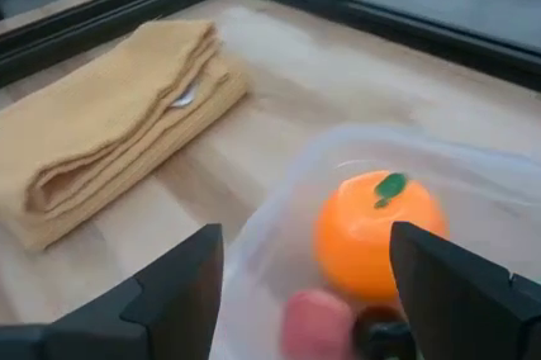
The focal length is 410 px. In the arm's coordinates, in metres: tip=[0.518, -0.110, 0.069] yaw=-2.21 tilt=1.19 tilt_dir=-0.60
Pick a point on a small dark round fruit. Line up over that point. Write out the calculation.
Small dark round fruit: pixel (381, 331)
Spot straight below the gripper: (313, 339)
Offset right in the picture ≈ 0.024 m
Offset up in the picture ≈ 0.001 m
Picture right, in the arm's axes = (cos(yaw), sin(yaw)) = (cos(-2.21), sin(-2.21)) = (-0.597, -0.803)
Picture up, in the arm's axes = (-sin(yaw), cos(yaw)) = (0.803, -0.597)
Move = offset right × picture right + offset up × picture up = 0.024 × (-0.597, -0.803) + 0.001 × (0.803, -0.597) = (-0.014, -0.020) m
New position = tip + move = (0.518, -0.110) + (-0.014, -0.020) = (0.504, -0.130) m
Length of the move = √((-0.014)² + (-0.020)²) = 0.024 m
Lined up to begin with (within 0.02 m)? 0.024 ≥ 0.02, so no
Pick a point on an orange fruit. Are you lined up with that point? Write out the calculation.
Orange fruit: pixel (378, 198)
Spot straight below the gripper: (313, 339)
Offset right in the picture ≈ 0.029 m
Offset up in the picture ≈ 0.043 m
Picture right, in the arm's axes = (cos(yaw), sin(yaw)) = (cos(-2.21), sin(-2.21)) = (-0.597, -0.803)
Picture up, in the arm's axes = (-sin(yaw), cos(yaw)) = (0.803, -0.597)
Move = offset right × picture right + offset up × picture up = 0.029 × (-0.597, -0.803) + 0.043 × (0.803, -0.597) = (0.017, -0.049) m
New position = tip + move = (0.518, -0.110) + (0.017, -0.049) = (0.535, -0.159) m
Length of the move = √(0.017² + (-0.049)²) = 0.052 m
Lined up (within 0.02 m)? 0.052 ≥ 0.02, so no
